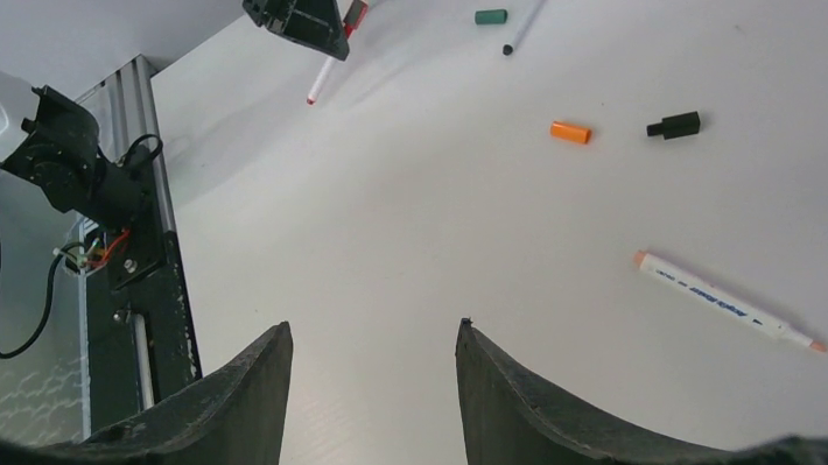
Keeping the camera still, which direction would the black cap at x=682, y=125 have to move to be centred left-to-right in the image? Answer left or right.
left

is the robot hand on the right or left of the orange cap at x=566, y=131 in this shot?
left

